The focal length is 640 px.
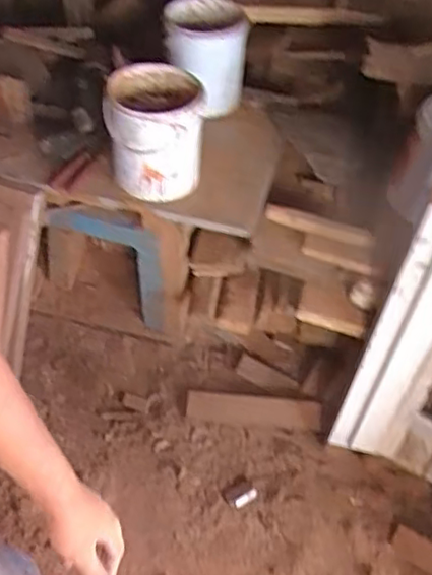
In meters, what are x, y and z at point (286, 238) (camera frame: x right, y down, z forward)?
(0.149, -0.104, 1.399)

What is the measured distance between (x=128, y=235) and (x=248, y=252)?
0.266m

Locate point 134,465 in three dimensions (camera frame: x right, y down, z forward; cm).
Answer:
(-19.1, 42.0, 148.4)

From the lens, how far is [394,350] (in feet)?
4.387

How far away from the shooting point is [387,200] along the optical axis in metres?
1.381

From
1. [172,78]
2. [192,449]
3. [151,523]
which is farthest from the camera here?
[192,449]

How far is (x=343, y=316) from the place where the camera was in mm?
1332

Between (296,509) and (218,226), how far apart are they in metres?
0.697

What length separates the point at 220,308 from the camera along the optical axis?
148.5cm

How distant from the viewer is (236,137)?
4.806 feet

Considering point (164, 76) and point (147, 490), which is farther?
point (147, 490)

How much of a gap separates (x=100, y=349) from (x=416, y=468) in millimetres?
841

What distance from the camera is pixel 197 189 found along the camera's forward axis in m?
1.304

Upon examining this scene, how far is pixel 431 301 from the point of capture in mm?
1232

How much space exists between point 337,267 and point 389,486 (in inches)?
22.80

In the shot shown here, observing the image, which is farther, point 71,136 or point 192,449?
point 192,449

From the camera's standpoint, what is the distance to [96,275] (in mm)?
1732

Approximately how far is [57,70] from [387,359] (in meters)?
1.034

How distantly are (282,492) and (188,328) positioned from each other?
1.539 ft

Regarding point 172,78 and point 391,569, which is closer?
point 172,78

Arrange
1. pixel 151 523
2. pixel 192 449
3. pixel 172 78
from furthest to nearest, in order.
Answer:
pixel 192 449 > pixel 151 523 > pixel 172 78

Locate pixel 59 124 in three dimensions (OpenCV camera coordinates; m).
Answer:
(-0.334, -0.346, 1.384)

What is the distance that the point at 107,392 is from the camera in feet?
5.235
